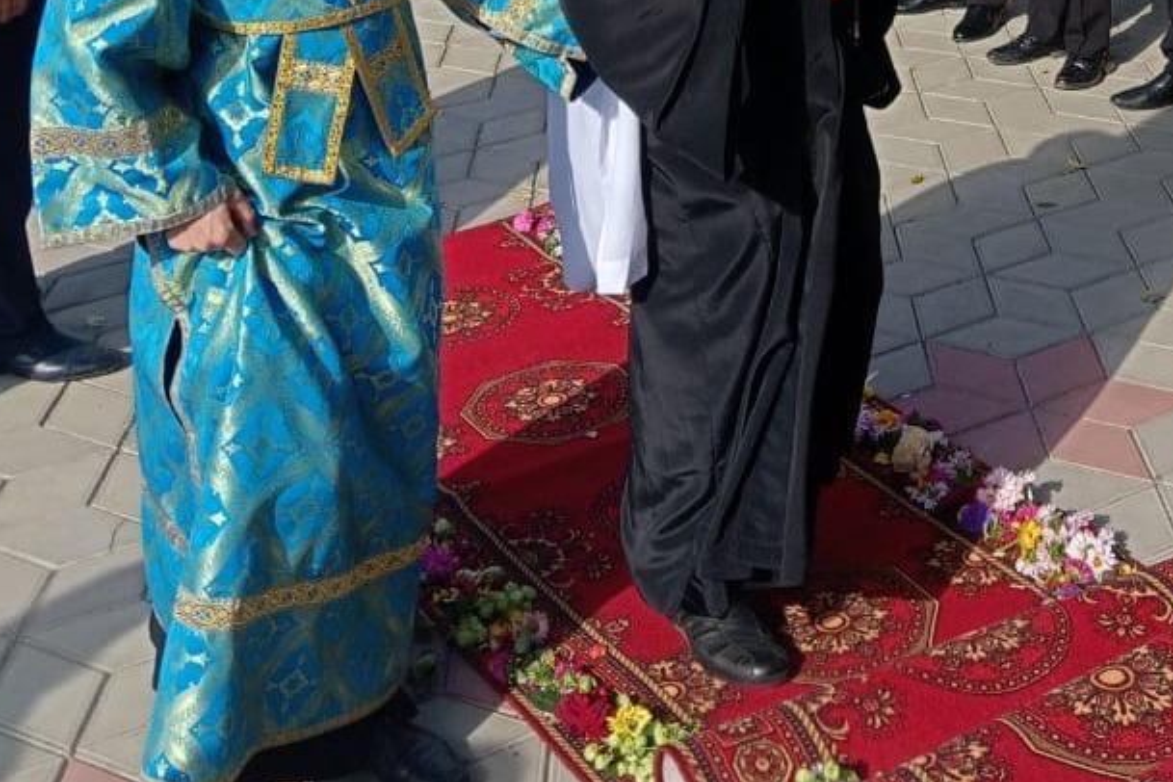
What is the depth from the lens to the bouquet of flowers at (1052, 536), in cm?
432.8
